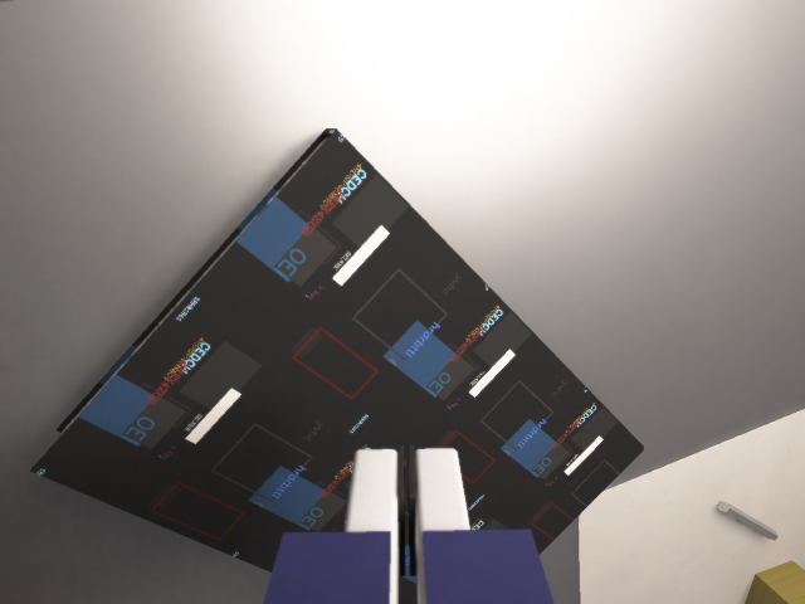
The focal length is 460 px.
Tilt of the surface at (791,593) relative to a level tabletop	90°
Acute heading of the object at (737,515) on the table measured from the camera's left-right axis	36°
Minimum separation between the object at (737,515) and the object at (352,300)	13.8 cm
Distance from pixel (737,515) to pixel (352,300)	33.7 cm
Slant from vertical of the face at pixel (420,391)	90°
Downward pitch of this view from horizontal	63°
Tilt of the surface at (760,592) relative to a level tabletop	90°
